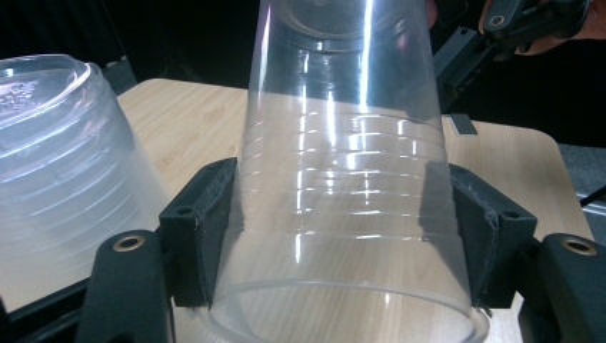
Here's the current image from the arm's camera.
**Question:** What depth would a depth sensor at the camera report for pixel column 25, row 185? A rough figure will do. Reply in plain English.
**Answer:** It's 7cm away.

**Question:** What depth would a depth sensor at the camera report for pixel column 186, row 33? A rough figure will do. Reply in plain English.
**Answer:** It's 127cm away.

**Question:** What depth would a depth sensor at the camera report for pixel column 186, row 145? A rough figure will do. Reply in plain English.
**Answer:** It's 38cm away.

